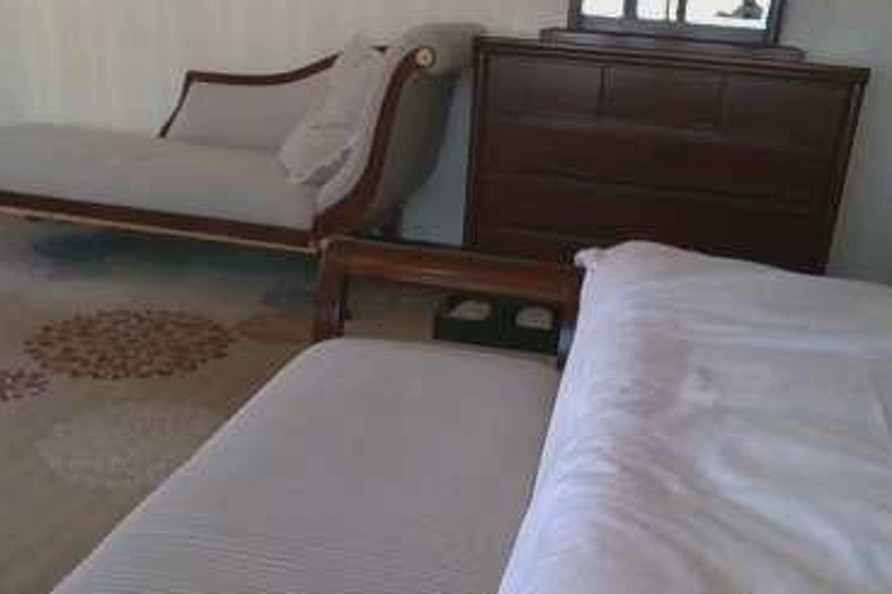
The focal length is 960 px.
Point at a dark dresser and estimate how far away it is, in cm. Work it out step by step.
Location: (655, 144)
Edge pixels: (471, 138), (846, 163)
Apparent size = √((846 − 471)² + (163 − 138)²) = 376 px
Real size ≈ 113.9 cm
Distance from the camera = focal length × real size / apparent size = 960 × 113.9 / 376 = 290.8 cm
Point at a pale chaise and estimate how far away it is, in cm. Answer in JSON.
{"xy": [173, 168], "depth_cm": 312.4}
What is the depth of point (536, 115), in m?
2.96
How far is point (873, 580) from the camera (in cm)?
73.5
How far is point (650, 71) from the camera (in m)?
2.85
